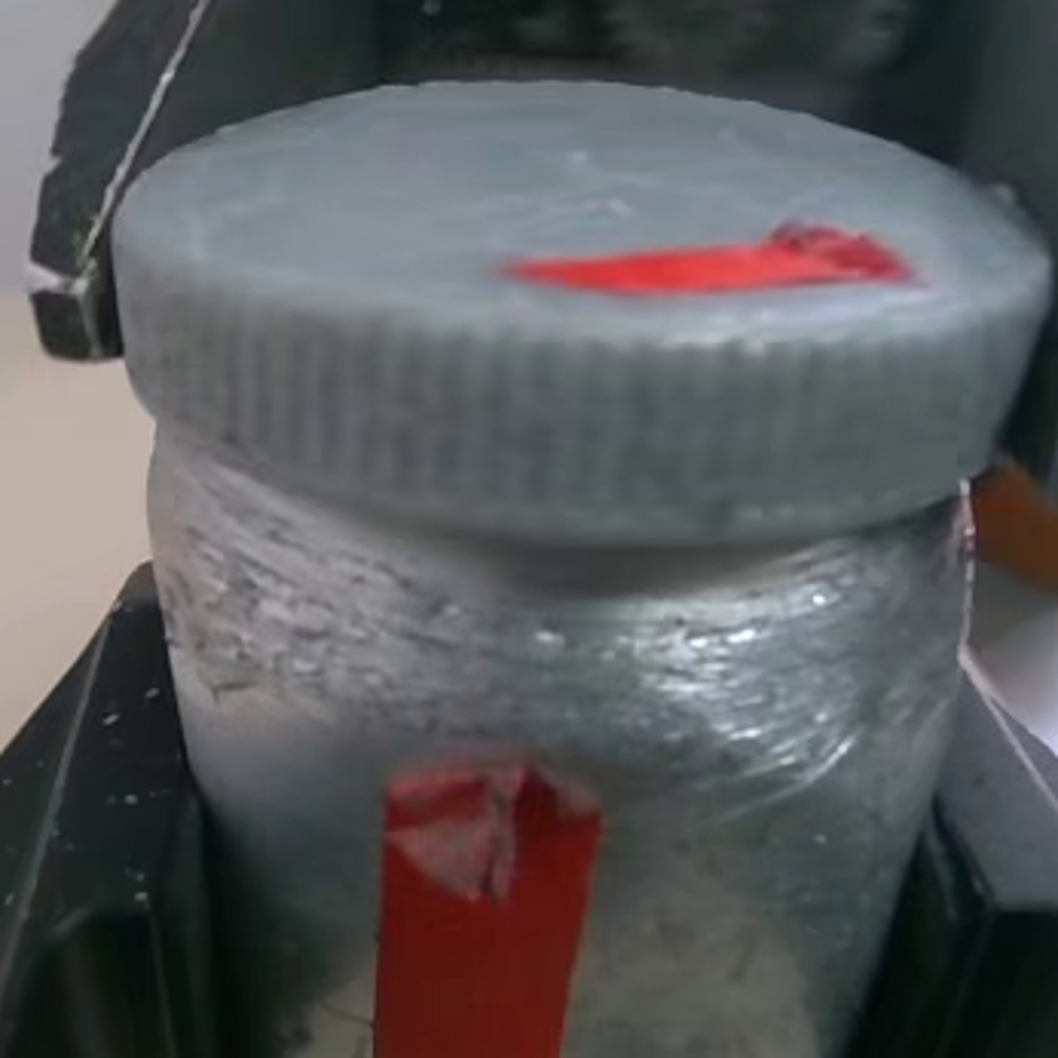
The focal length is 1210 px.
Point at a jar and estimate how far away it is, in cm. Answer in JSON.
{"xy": [570, 830], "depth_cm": 5.6}
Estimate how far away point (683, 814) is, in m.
0.056
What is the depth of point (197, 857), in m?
0.064
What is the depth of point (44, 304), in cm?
6.7
